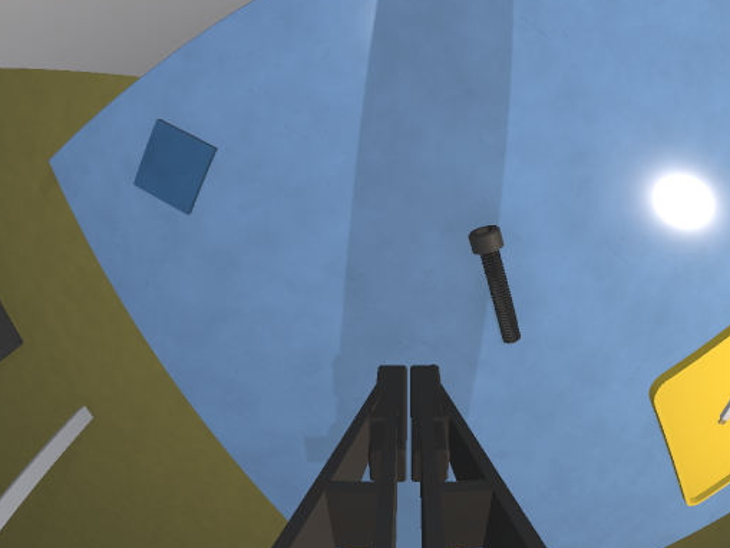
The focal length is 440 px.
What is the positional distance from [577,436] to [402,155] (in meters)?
0.402

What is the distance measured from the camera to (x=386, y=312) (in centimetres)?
45.0

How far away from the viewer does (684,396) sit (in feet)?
1.482

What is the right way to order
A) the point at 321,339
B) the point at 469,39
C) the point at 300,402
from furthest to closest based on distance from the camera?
the point at 300,402 > the point at 321,339 > the point at 469,39

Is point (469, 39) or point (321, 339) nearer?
point (469, 39)

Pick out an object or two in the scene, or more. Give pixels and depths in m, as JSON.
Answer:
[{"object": "bolt", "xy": [496, 279], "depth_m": 0.404}, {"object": "tray", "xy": [703, 400], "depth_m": 0.452}, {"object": "tile", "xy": [174, 165], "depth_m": 0.410}]

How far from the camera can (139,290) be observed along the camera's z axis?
0.469 metres

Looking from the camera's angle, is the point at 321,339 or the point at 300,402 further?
the point at 300,402

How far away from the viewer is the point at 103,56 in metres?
0.549

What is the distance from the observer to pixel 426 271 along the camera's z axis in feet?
1.419

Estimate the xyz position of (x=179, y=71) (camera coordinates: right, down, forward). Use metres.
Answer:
(-0.188, -0.203, 0.386)

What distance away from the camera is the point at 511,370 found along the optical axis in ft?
1.512

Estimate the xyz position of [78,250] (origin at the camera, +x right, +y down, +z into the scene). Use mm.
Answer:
(-889, -80, 1167)

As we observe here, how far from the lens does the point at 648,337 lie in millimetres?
433

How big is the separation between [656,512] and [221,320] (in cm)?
71.5

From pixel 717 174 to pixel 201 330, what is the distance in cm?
60.7

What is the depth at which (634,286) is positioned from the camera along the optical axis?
41.6 cm

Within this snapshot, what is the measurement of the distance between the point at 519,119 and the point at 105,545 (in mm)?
2553
